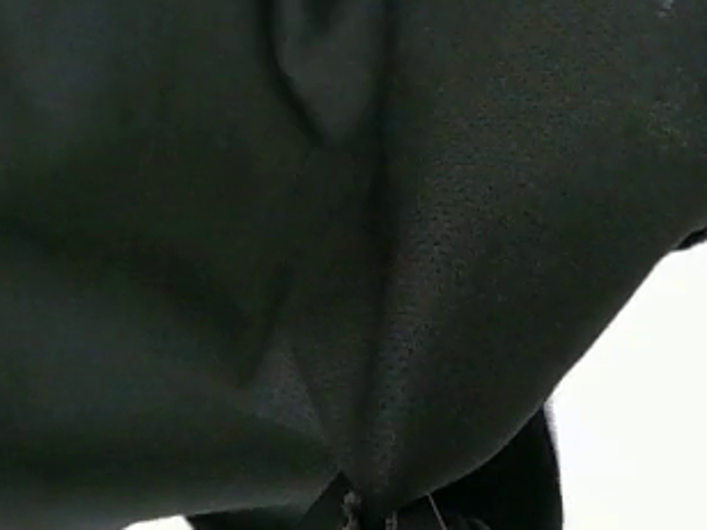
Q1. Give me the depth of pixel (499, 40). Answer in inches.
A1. about 7.5 in

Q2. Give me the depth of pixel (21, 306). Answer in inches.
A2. about 10.5 in

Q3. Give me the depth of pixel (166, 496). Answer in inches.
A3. about 10.7 in

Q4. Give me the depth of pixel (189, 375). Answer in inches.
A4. about 10.0 in

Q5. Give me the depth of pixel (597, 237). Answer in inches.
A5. about 7.4 in

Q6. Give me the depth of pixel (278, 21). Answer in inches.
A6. about 8.8 in

